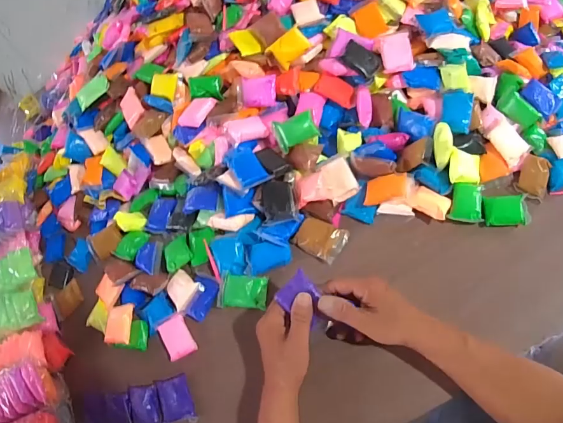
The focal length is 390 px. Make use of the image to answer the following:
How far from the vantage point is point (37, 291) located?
1.936 feet

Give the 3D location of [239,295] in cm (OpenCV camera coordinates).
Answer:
(-5.8, 11.4, 52.1)

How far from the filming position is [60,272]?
0.634 meters

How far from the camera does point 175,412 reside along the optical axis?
465mm

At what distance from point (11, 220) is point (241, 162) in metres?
0.449

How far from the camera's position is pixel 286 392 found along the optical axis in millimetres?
406

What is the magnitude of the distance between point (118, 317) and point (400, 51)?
0.596 meters

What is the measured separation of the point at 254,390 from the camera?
0.472m

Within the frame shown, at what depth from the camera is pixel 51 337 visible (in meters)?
0.549

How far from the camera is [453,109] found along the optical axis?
53.1 cm

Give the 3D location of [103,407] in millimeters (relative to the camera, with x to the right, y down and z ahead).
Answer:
(-269, 295, 486)

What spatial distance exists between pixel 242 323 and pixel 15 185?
51.4cm

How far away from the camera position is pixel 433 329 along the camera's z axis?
38.5 cm

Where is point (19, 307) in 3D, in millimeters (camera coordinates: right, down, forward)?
(-434, 167, 525)

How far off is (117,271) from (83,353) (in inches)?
5.90

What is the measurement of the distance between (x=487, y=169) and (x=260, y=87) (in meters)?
0.375

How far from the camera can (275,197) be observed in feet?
1.810

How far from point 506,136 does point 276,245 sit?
374 millimetres
